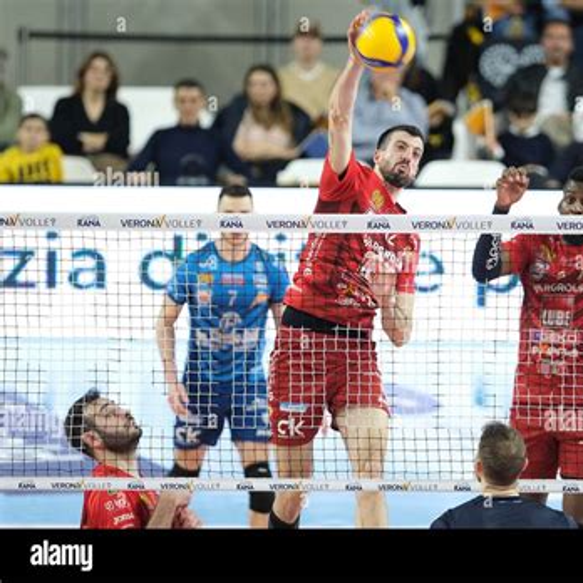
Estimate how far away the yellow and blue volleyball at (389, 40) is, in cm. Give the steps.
Endpoints: (354, 41), (416, 41)
Physical span ≈ 30.6 cm
Span in the image = 416 - 354 = 62 px
Focal length ≈ 1770 px
Distance from the camera = focal length × physical span / span in the image = 1770 × 30.6 / 62 = 873.6 cm
